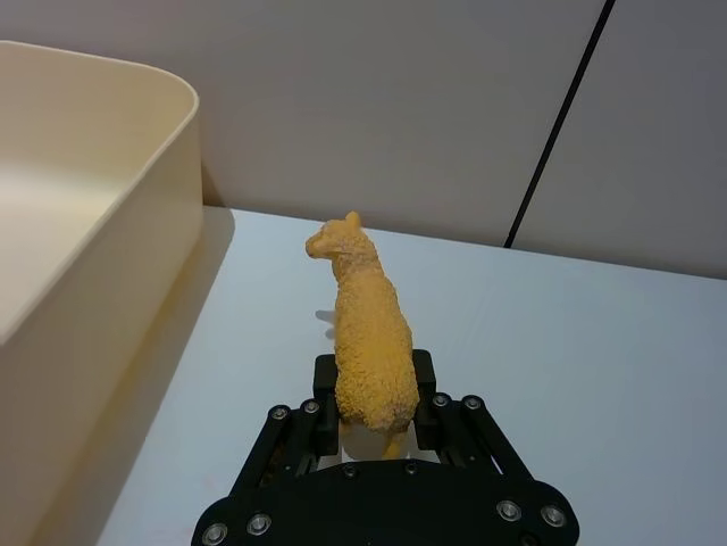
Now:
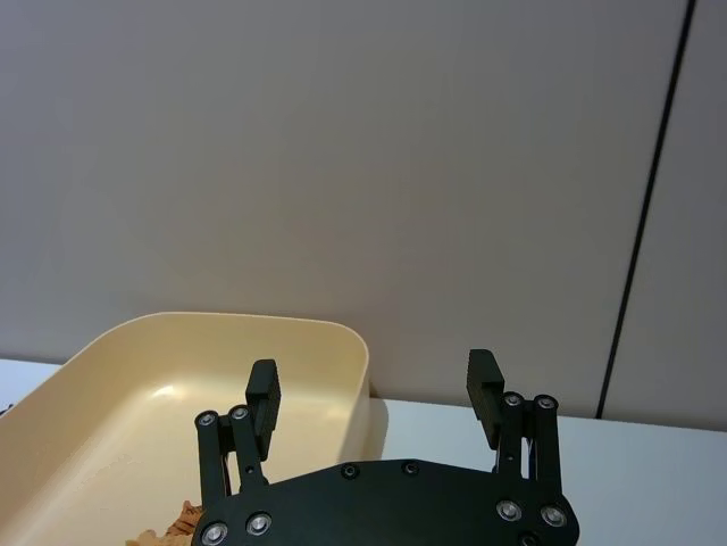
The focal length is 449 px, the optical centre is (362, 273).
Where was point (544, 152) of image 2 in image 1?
out of view
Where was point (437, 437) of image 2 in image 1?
[300, 256]
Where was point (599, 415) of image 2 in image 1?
[509, 243]
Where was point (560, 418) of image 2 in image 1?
[461, 244]
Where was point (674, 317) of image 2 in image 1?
[639, 95]
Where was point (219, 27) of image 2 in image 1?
out of view
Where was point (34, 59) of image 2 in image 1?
out of view
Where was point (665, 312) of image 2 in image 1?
[631, 84]
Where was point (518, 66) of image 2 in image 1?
out of view
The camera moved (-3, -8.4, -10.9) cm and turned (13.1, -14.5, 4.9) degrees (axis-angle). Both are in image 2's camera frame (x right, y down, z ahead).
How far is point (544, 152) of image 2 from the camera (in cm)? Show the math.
Same point in image 1: out of view, so can't triangulate
Depth by eye ≈ 26.3 cm
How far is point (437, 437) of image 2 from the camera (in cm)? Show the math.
Same point in image 1: (300, 256)
Lens distortion: small
Without the rotation = (300, 256) rotated by (-13.1, 14.5, -4.9) degrees = (418, 361)
Shift in y = 361 - 437 = -76 px
Pixels from centre = 361 - 273 = 88 px
Depth = (focal length · move down - pixels from centre · move ahead) / shift = (449 · (-8.4) - 88 · (-10.9)) / (-76) = (-3771.6 - (-959.2)) / (-76) = -2812.4 / (-76) = 37.0 cm
